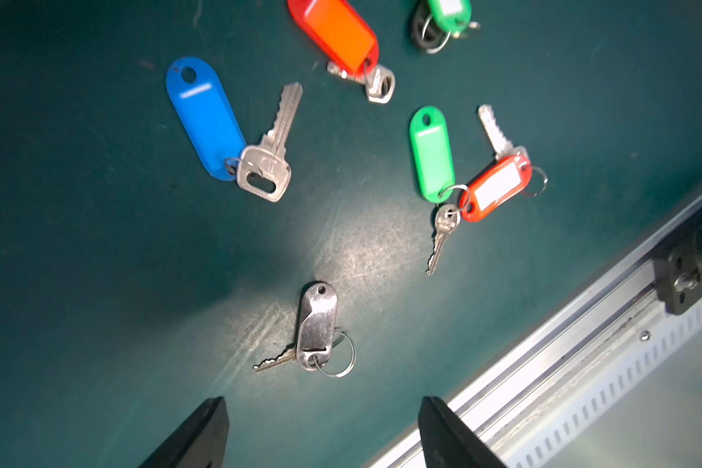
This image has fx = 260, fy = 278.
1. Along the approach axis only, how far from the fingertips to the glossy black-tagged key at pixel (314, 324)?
55 mm from the fingertips.
